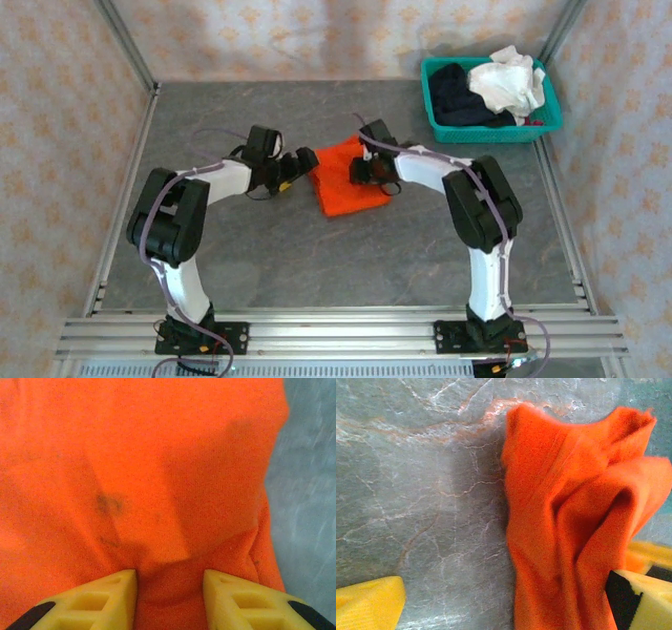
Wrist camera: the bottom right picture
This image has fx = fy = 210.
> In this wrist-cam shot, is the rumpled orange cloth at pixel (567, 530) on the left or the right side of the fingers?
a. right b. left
a. right
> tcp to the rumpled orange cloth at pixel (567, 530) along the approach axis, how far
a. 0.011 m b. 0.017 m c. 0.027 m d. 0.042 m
c. 0.027 m
